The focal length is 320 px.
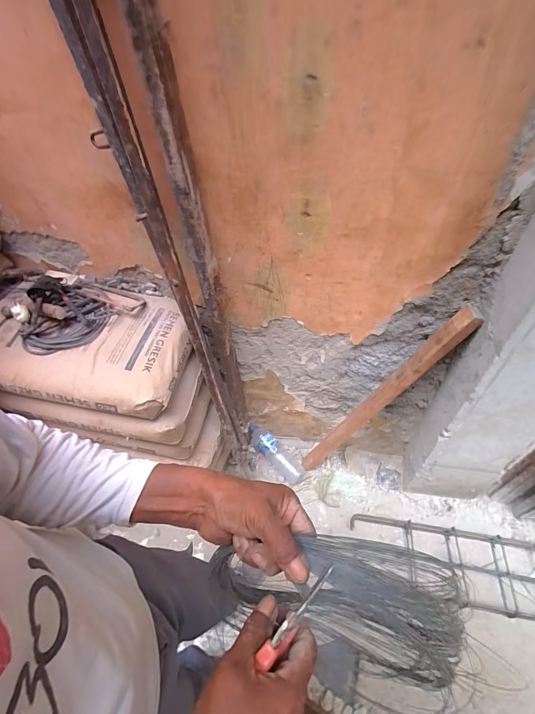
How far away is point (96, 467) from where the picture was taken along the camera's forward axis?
0.354m

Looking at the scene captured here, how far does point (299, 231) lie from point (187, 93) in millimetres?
348

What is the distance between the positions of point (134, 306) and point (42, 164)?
1.281 ft

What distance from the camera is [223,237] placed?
83.0 centimetres

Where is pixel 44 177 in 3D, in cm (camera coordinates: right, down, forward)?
(-55.8, -45.0, 79.3)

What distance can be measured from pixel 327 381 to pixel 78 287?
85.9cm

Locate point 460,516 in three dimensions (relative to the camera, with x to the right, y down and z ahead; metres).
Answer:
(0.751, 0.621, 1.237)

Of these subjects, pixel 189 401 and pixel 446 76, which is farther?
pixel 189 401

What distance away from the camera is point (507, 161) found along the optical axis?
0.567 meters

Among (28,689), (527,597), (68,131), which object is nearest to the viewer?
(28,689)

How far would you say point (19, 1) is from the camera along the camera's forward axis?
54.4 centimetres

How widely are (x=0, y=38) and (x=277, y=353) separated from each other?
0.950 meters

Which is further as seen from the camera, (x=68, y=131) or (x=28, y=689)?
(x=68, y=131)

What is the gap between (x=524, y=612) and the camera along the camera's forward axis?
1026 mm

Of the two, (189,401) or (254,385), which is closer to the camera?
(189,401)

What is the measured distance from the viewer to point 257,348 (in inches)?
43.98

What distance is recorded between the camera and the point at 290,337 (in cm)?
104.2

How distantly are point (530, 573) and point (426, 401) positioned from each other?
0.720 metres

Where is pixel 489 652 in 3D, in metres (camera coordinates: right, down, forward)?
(0.662, 0.879, 0.944)

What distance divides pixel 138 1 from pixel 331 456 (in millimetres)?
1457

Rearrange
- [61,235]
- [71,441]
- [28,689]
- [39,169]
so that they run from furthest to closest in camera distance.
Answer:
1. [61,235]
2. [39,169]
3. [71,441]
4. [28,689]

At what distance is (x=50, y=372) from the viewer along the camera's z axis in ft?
2.673

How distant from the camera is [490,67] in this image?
48.5 centimetres
